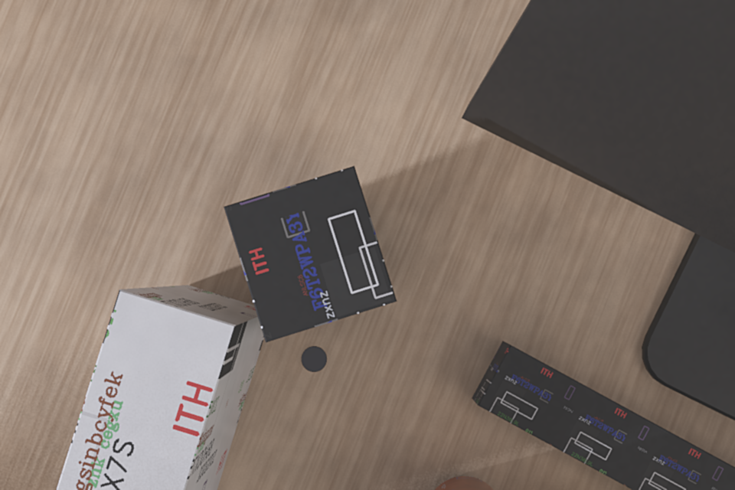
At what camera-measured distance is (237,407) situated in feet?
2.224

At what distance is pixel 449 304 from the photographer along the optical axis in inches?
28.33

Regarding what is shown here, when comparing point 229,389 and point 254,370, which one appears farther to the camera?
point 254,370

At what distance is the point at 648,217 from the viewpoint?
2.367 feet

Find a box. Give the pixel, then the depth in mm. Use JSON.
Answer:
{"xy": [310, 253], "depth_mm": 521}

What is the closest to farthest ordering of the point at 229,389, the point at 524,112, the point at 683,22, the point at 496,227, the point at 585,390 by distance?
the point at 683,22 → the point at 524,112 → the point at 229,389 → the point at 585,390 → the point at 496,227

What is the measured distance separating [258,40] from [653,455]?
0.390 meters

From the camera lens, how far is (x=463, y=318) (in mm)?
719

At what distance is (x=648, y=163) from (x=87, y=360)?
0.424 m

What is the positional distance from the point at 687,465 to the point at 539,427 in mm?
100

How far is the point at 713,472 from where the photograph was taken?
67.6 cm

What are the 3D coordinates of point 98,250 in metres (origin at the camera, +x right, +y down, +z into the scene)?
(-0.188, 0.004, 0.721)

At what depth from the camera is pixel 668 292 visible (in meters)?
0.714

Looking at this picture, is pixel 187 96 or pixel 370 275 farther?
pixel 187 96

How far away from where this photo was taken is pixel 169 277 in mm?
720

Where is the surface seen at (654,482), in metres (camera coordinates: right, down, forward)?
(0.188, 0.156, 0.676)

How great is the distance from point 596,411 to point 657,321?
0.082m

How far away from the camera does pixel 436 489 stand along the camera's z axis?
70.6 centimetres
